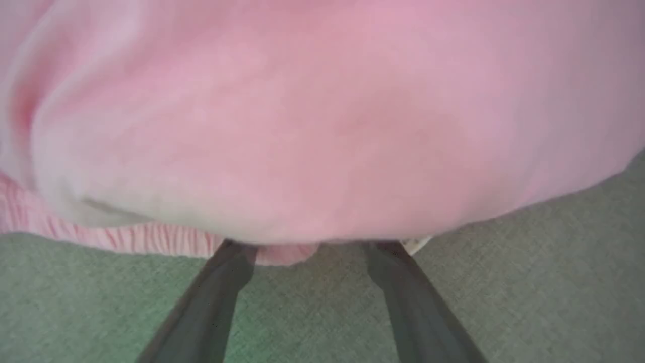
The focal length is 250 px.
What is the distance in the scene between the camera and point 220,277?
0.069 m

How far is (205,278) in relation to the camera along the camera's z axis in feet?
0.222

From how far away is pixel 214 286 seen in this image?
66mm

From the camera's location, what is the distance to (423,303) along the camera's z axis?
0.200 ft

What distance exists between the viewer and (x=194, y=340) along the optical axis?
0.177ft

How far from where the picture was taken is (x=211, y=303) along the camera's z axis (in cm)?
6.2

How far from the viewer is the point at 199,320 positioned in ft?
0.188

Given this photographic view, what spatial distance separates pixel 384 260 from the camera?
0.251 feet

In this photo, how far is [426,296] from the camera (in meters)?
0.063

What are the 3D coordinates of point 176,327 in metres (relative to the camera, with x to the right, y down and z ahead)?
(-0.033, 0.036, 0.055)
